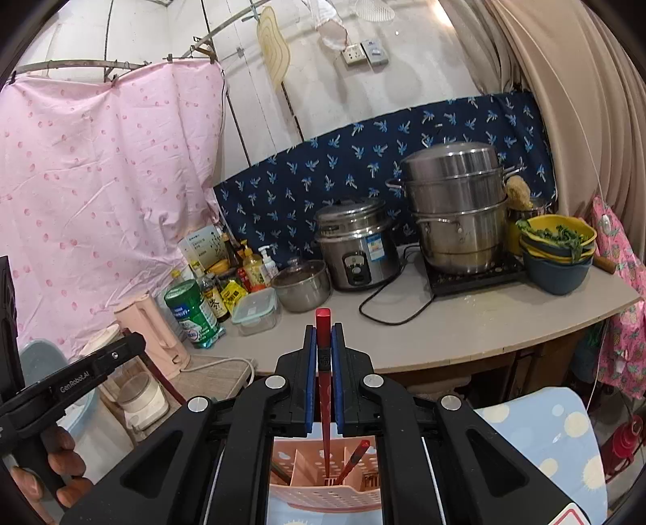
Input: Tell me how far into the scene the spot at pixel (460,293) sits, measured from the camera. Use inches. Answer in a sentence.
Output: Judging by eye, the spot at pixel (460,293) is 23.3 inches from the camera.
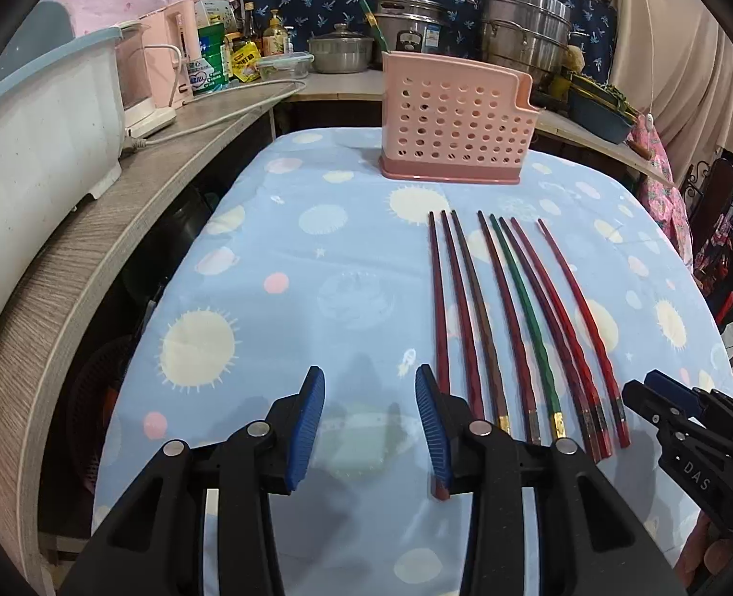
Input: Tell me how far into the scene the spot at pixel (169,222) sits, measured from the camera. Use inches. Answer in a sentence.
Output: Judging by eye, the spot at pixel (169,222) is 15.0 inches from the camera.
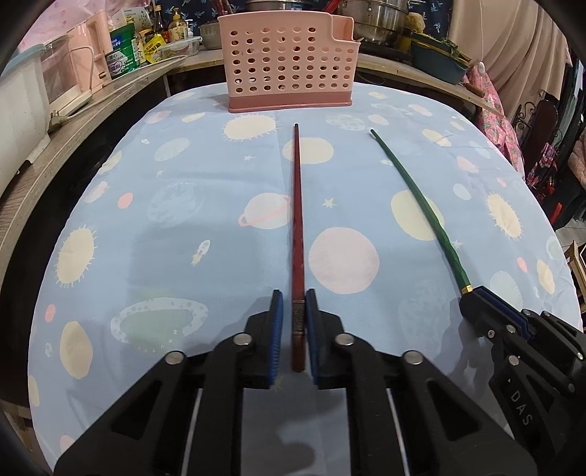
Input: Tell me how far into the scene the spot at pixel (284,180) sits, measured from the camera. Use inches. Answer in a sentence.
Output: Judging by eye, the spot at pixel (284,180) is 7.2 inches from the camera.
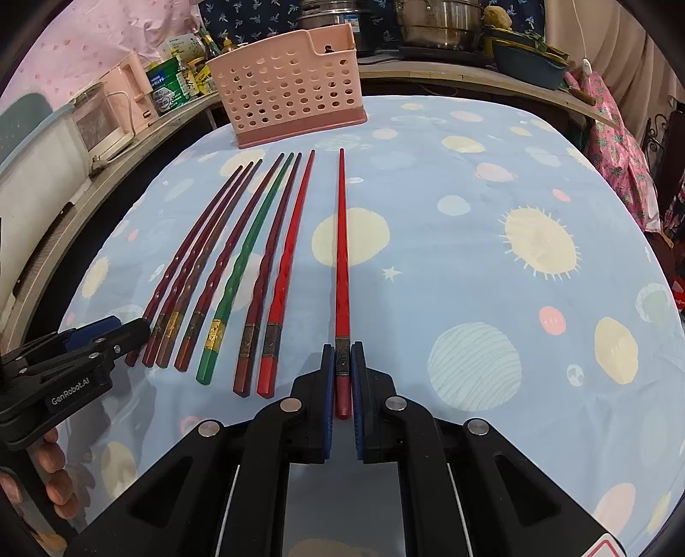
Input: Tell me how far into the scene the spot at pixel (341,329) sits, measured from the camera. Use inches. Answer in a sentence.
Output: Judging by eye, the spot at pixel (341,329) is 5.2 inches from the camera.
